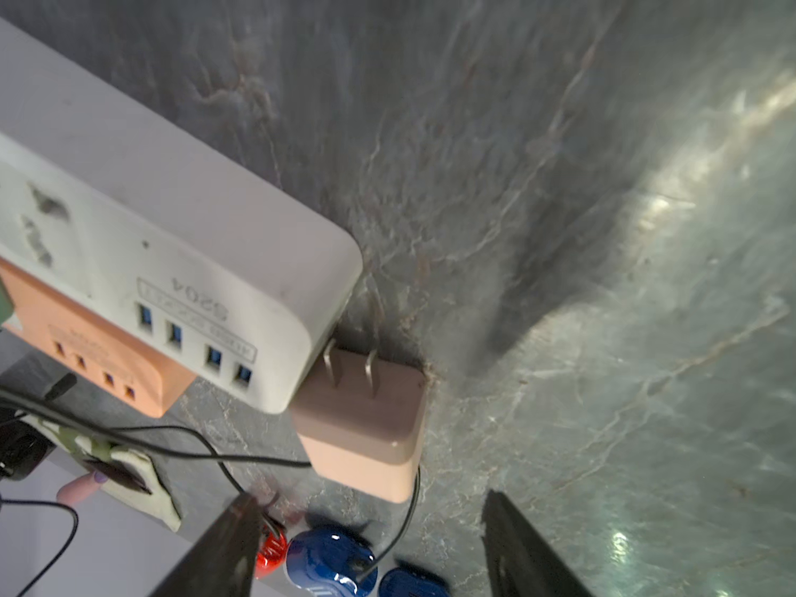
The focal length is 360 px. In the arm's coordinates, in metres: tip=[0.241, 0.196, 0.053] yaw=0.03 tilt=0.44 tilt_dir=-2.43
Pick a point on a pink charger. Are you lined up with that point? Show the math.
Pink charger: pixel (364, 427)
Going straight down, the gripper lands at: (391, 451)
Offset right in the picture ~ -0.009 m
Offset up in the picture ~ 0.005 m
Picture right, in the arm's axes = (cos(yaw), sin(yaw)) = (cos(0.03), sin(0.03)) = (1.000, 0.030)
Picture up, in the arm's axes = (-sin(yaw), cos(yaw)) = (-0.030, 1.000)
Move = offset right * picture right + offset up * picture up = -0.009 * (1.000, 0.030) + 0.005 * (-0.030, 1.000) = (-0.009, 0.005) m
Target = tip + move = (0.241, 0.196) + (-0.009, 0.005) = (0.232, 0.201) m
Length of the move = sqrt((-0.009)**2 + 0.005**2) = 0.010 m
Lined up (within 0.02 m)? 0.010 < 0.02, so yes
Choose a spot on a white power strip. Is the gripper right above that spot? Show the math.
White power strip: pixel (164, 260)
Going straight down, the gripper lands at: (391, 451)
Offset right in the picture ~ -0.054 m
Offset up in the picture ~ 0.056 m
Picture right, in the arm's axes = (cos(yaw), sin(yaw)) = (cos(0.03), sin(0.03)) = (1.000, 0.030)
Picture up, in the arm's axes = (-sin(yaw), cos(yaw)) = (-0.030, 1.000)
Move = offset right * picture right + offset up * picture up = -0.054 * (1.000, 0.030) + 0.056 * (-0.030, 1.000) = (-0.056, 0.054) m
Target = tip + move = (0.241, 0.196) + (-0.056, 0.054) = (0.185, 0.250) m
Length of the move = sqrt((-0.056)**2 + 0.054**2) = 0.078 m
Lined up (within 0.02 m)? 0.078 >= 0.02, so no
